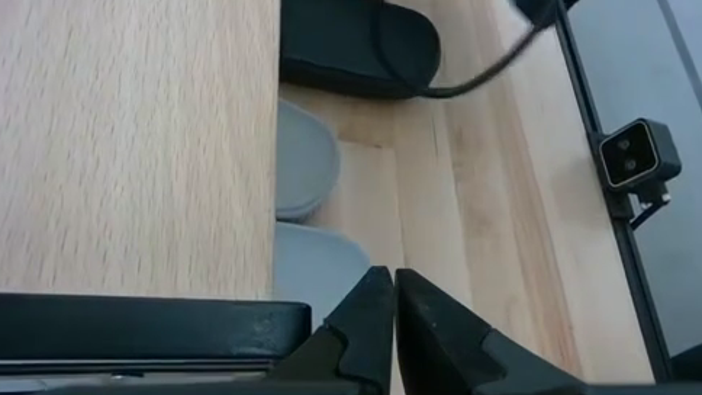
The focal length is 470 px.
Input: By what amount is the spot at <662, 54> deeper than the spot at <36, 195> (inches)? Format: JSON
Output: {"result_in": 79.0}
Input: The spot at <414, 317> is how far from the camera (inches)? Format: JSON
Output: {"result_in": 3.2}
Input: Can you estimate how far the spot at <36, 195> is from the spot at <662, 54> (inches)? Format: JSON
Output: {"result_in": 101.7}
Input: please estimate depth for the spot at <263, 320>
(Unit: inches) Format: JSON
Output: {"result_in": 3.6}
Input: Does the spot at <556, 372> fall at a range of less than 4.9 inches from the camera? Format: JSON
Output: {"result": true}
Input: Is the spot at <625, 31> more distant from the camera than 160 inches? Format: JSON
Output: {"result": false}
